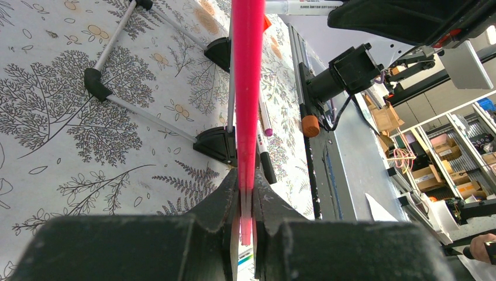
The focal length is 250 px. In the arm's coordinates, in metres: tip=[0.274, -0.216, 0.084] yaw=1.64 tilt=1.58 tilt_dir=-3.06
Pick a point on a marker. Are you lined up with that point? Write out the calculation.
Marker: at (265, 161)
Where the gripper would land if lowered vertically: (175, 215)
Offset right in the picture ≈ 0.097 m
Offset up in the picture ≈ 0.098 m
Picture right, in the arm's axes = (cos(yaw), sin(yaw)) = (cos(1.64), sin(1.64)) = (-0.069, 0.998)
Picture up, in the arm's axes = (-sin(yaw), cos(yaw)) = (-0.998, -0.069)
Move = offset right × picture right + offset up × picture up = 0.097 × (-0.069, 0.998) + 0.098 × (-0.998, -0.069) = (-0.104, 0.090) m
Target = tip + move = (0.274, -0.216) + (-0.104, 0.090) = (0.170, -0.126) m
Length of the move = √((-0.104)² + 0.090²) = 0.138 m
Lined up (within 0.02 m)? 0.138 ≥ 0.02, so no
